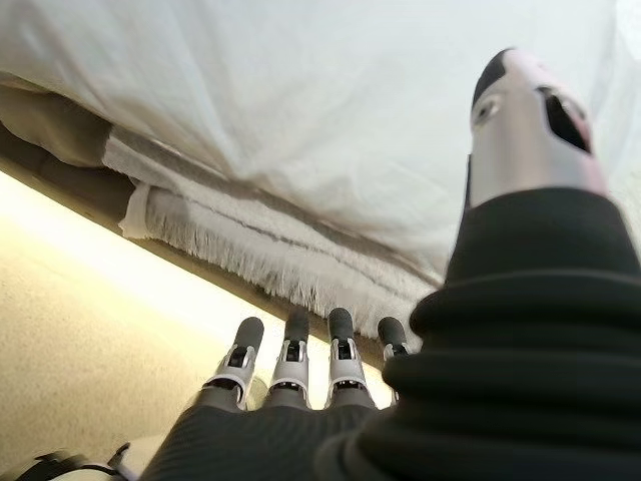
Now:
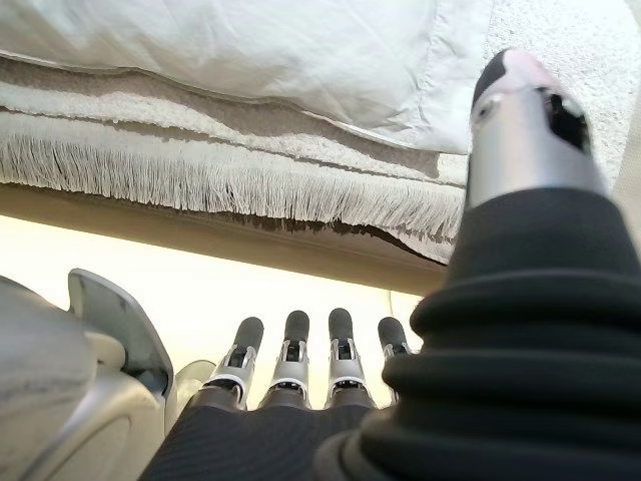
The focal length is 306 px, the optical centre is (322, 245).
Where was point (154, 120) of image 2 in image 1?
[272, 231]
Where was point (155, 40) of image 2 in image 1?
[291, 190]
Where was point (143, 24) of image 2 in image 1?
[286, 179]
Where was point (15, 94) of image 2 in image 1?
[180, 184]
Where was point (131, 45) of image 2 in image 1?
[273, 188]
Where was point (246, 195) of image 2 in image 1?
[324, 300]
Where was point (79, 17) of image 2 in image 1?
[242, 164]
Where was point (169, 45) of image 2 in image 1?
[300, 195]
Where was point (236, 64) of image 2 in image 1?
[347, 217]
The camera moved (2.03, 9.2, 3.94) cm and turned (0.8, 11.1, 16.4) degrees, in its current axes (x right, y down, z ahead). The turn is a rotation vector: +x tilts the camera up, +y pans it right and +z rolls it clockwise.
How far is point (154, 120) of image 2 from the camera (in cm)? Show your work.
In image 1: (272, 231)
Lens distortion: small
With the camera's turn undone = (272, 231) rotated by (-0.8, -11.1, -16.4) degrees = (208, 259)
Disparity in y = 259 - 120 = 139 px
Pixels from centre = 259 - 245 = 14 px
Depth = (focal length * move down - pixels from centre * move ahead) / disparity = (306 * 9.2 - 14 * 3.94) / 139 = (2815.2 - 55.16) / 139 = 2760.04 / 139 = 19.9 cm
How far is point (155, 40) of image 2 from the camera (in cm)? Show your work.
In image 1: (291, 190)
Lens distortion: small
With the camera's turn undone = (291, 190) rotated by (-0.8, -11.1, -16.4) degrees = (216, 212)
Disparity in y = 212 - 40 = 172 px
Pixels from centre = 212 - 245 = -33 px
Depth = (focal length * move down - pixels from centre * move ahead) / disparity = (306 * 9.2 - (-33) * 3.94) / 172 = (2815.2 - (-130.02)) / 172 = 2945.22 / 172 = 17.1 cm
